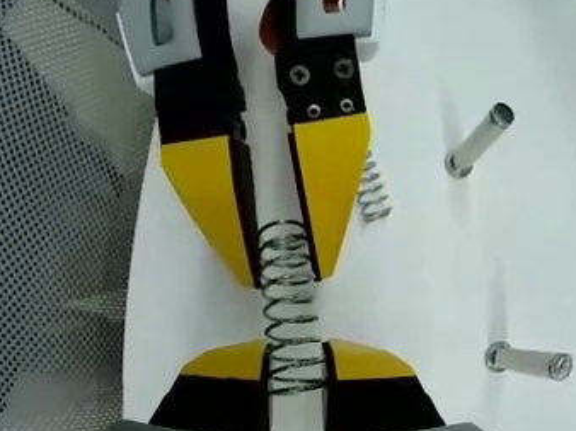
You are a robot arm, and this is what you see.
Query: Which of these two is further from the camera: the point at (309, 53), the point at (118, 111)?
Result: the point at (118, 111)
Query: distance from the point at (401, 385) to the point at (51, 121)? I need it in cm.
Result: About 22.7 cm, straight-line.
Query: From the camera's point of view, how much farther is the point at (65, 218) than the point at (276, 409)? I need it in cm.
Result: It's 4.3 cm farther away.
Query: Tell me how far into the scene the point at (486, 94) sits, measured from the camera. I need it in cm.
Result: 19.9 cm from the camera.
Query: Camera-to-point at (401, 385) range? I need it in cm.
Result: Close to 7.8 cm.
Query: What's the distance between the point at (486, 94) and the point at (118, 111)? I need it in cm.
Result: ~25.9 cm
